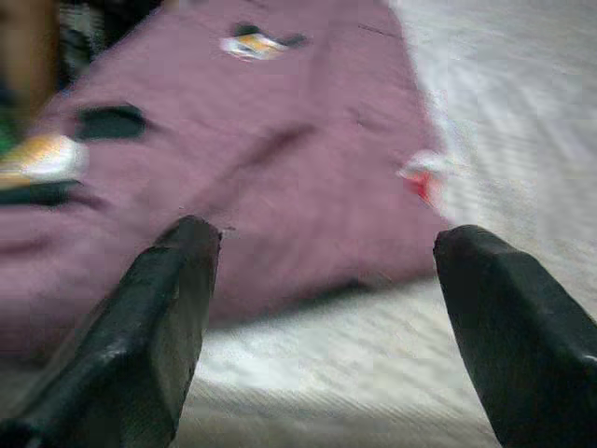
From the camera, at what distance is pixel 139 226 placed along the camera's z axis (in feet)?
0.768

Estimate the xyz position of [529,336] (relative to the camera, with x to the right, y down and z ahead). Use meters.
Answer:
(0.037, 0.019, 0.062)

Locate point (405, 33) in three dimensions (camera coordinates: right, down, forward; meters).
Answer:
(0.226, -0.402, 0.813)

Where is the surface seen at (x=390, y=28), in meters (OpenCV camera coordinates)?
(0.177, -0.374, 0.739)

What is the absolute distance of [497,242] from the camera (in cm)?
8.2

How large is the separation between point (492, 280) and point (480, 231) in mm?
21

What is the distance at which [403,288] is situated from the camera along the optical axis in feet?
1.046

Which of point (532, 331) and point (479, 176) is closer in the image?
point (532, 331)

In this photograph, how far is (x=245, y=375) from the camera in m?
0.261

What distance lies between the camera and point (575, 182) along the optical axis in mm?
444

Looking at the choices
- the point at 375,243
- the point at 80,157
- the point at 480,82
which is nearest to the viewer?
the point at 375,243

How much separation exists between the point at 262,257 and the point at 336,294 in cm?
7.8

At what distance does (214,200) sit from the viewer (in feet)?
0.843

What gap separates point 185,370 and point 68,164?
1.256ft

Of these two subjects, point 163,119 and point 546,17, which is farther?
point 546,17

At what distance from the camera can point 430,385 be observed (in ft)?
0.864

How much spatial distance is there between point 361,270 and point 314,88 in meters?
0.311

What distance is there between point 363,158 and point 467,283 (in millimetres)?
264

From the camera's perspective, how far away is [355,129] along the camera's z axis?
41.0 cm

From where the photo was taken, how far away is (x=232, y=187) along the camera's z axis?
269 millimetres

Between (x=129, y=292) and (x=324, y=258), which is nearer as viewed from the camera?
(x=129, y=292)

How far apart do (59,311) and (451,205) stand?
14.11 inches

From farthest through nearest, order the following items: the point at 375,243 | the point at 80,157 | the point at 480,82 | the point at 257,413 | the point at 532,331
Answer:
the point at 480,82 > the point at 80,157 > the point at 375,243 > the point at 257,413 > the point at 532,331
